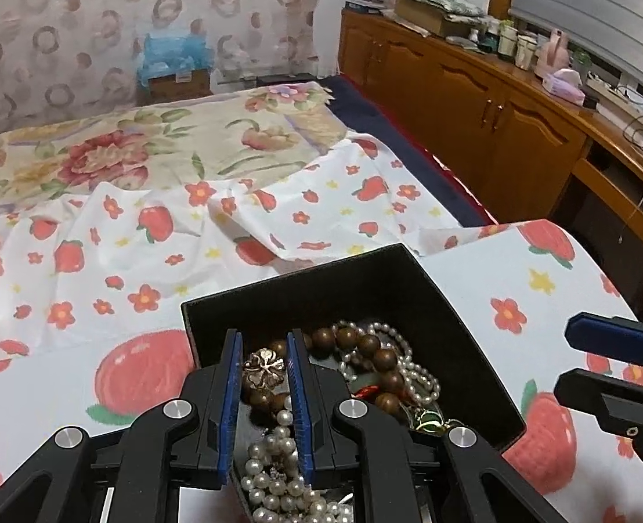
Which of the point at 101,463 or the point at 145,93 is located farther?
the point at 145,93

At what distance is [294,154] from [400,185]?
0.281 m

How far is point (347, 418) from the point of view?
0.078m

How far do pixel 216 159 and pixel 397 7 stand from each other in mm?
1303

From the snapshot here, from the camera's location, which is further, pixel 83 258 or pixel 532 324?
pixel 83 258

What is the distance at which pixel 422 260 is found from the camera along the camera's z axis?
28.2 cm

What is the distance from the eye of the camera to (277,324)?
194mm

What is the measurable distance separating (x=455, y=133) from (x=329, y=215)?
3.378 ft

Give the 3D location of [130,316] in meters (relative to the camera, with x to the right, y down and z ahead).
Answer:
(-0.288, 0.086, 0.484)

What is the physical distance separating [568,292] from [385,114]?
3.232 feet

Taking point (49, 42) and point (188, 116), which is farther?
point (49, 42)

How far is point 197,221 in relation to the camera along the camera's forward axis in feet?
2.097

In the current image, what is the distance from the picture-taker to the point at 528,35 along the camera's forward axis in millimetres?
1208

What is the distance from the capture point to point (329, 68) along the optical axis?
198.6cm

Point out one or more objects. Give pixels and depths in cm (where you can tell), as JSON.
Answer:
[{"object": "black box", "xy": [324, 272], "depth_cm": 18.6}, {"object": "wooden bead bracelet", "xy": [358, 341]}, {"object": "strawberry-print sheet", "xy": [80, 286], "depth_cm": 44.9}]

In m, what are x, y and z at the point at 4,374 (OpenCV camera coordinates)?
(-0.204, 0.079, 0.157)

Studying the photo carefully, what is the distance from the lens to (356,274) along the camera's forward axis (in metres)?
0.199

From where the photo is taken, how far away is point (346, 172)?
31.41 inches
